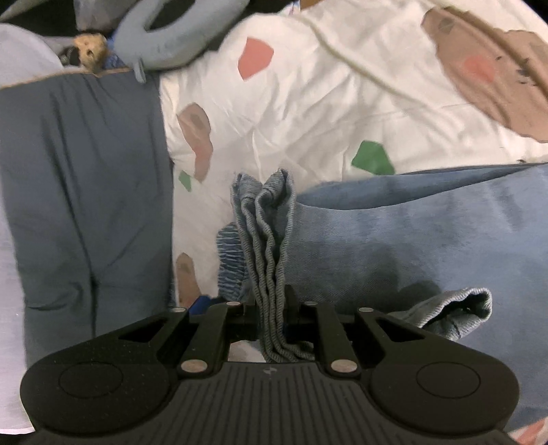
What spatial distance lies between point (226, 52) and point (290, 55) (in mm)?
116

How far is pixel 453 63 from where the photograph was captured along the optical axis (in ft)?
0.61

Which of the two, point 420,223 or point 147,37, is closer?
point 420,223

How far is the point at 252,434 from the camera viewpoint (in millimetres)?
36

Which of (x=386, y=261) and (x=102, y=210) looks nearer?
(x=386, y=261)

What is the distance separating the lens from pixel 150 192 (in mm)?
489

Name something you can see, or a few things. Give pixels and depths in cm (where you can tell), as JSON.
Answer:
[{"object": "white bedsheet", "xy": [308, 113], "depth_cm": 31.3}, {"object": "bunched leg hems", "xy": [267, 223]}, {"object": "loose cuff", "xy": [459, 306]}, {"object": "light blue neck pillow", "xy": [178, 37], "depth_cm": 32.4}, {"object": "dark grey pillow", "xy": [85, 188], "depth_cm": 40.0}, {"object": "ribbed elastic waistband", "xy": [227, 263]}]

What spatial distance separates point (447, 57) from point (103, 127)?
575 mm

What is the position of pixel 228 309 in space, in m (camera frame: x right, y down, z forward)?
(-0.016, 0.029, 0.091)

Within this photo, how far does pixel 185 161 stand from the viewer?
0.49 meters

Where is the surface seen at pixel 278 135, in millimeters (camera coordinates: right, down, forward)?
(10, -138, 345)

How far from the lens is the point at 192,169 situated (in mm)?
475

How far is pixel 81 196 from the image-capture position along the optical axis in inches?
15.64

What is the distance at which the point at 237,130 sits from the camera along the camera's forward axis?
38.5cm

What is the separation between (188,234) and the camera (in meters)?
0.50

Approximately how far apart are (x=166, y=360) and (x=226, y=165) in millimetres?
381

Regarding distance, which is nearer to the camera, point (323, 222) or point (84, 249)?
point (323, 222)

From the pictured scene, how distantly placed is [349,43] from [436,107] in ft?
0.50
